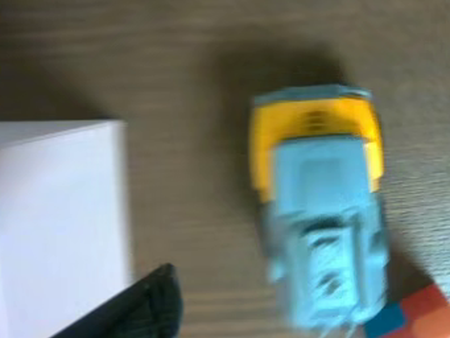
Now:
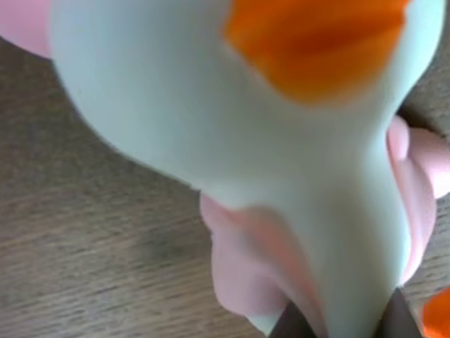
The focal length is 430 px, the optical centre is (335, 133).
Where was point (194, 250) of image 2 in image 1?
out of view
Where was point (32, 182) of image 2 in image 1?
[429, 120]
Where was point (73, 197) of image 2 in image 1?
[444, 131]
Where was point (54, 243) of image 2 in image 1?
[425, 153]
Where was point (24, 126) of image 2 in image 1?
[438, 94]
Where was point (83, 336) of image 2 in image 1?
[414, 208]
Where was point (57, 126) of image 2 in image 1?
out of view
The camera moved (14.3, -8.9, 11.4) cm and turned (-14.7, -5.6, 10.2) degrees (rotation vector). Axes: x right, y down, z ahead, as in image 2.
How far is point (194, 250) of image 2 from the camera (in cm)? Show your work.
Match in image 1: out of view, so can't triangulate
Estimated depth ≈ 11.4 cm
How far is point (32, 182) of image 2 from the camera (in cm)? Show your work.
Match in image 1: (429, 120)
Lens distortion: small
With the camera's turn undone = (429, 120) rotated by (14.7, 5.6, -10.2) degrees = (465, -17)
Disparity in x = 465 − 32 = 433 px
Pixels from centre = 465 − 335 = 130 px
Depth = (focal length × move right − pixels from centre × move ahead) ÷ disparity = (430 × 14.3 − 130 × 11.4) ÷ 433 = (6149 − 1482) ÷ 433 = 4667 ÷ 433 = 10.8 cm
